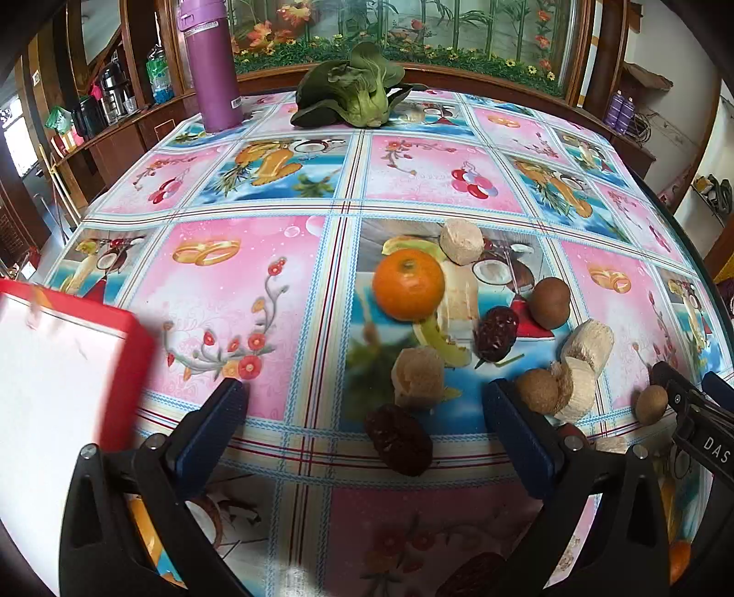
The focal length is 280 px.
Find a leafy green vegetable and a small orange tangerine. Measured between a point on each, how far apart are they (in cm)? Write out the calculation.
Leafy green vegetable: pixel (350, 92), depth: about 23.1 cm
Small orange tangerine: pixel (408, 284), depth: about 11.6 cm
Gap across the image: about 21.1 cm
Depth gap = 23.1 - 11.6 = 11.5 cm
Straight-line distance = sqrt(gap across the image^2 + depth gap^2) = sqrt(21.1^2 + 11.5^2) = 24.0 cm
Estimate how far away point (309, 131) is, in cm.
27.0
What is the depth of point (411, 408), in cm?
10.2
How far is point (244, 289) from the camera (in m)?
0.142
